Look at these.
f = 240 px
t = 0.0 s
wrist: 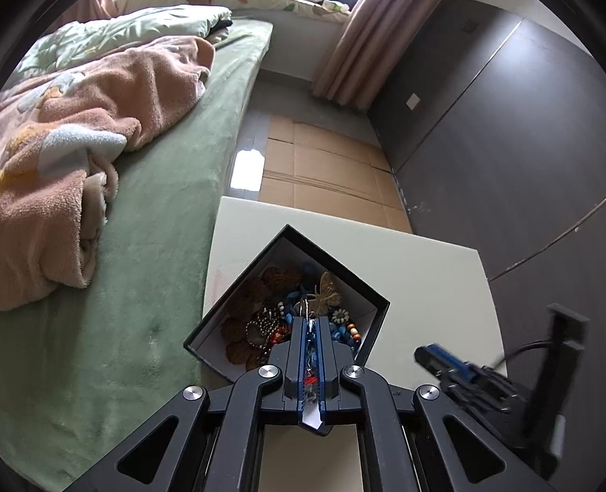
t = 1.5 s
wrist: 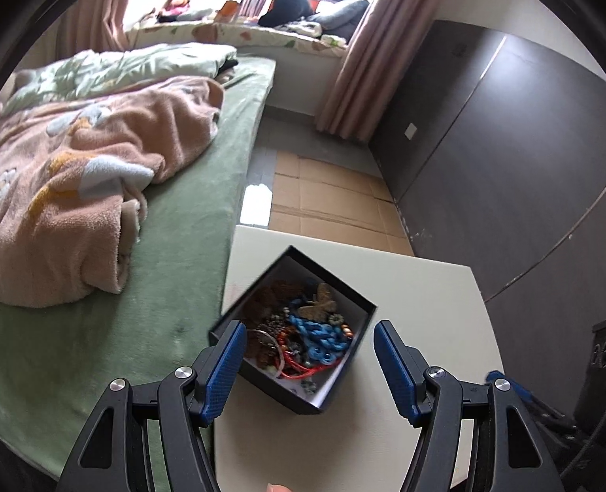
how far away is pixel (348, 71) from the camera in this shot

1.169 m

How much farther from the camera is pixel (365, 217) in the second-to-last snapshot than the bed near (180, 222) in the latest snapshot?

0.696 m

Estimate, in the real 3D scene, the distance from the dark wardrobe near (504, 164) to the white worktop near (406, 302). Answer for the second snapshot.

0.756 m

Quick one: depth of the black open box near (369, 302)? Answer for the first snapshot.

0.187 m

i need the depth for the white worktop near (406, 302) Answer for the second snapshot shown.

0.311 m

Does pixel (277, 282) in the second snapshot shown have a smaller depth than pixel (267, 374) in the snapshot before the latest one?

no

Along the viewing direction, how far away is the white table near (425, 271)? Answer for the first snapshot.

0.301 m

